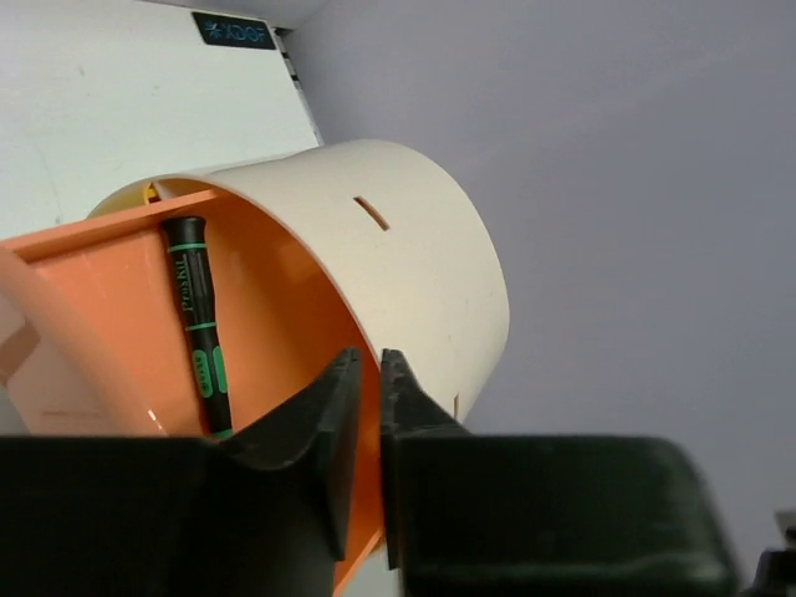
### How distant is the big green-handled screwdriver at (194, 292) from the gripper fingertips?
10.1 cm

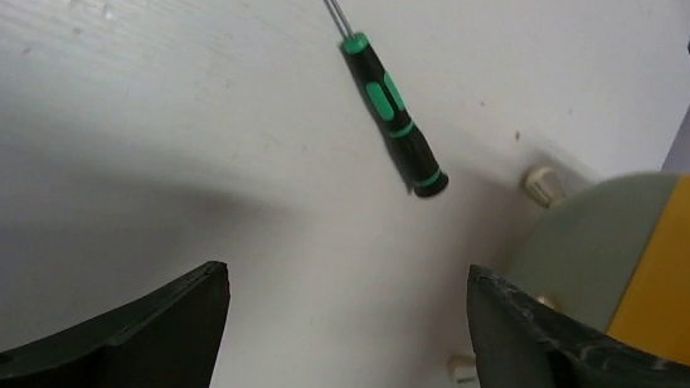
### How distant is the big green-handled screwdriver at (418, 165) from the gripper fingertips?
11.2 cm

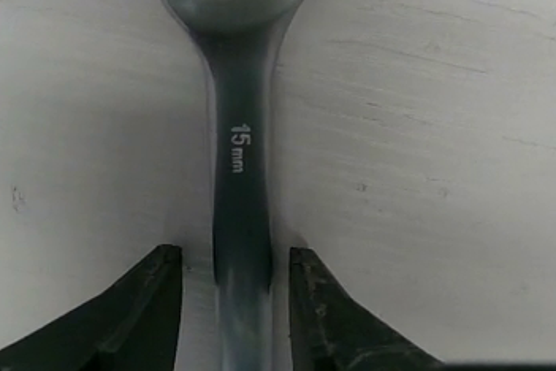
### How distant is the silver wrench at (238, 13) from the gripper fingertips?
5.9 cm

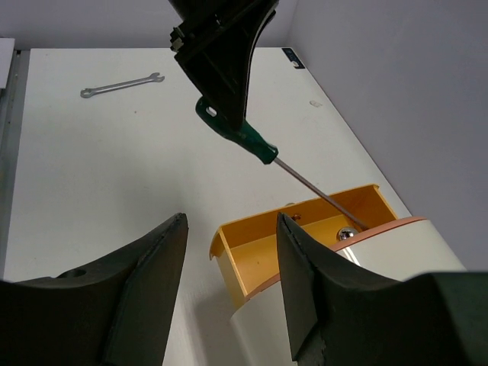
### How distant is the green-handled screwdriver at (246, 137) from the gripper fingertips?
16.9 cm

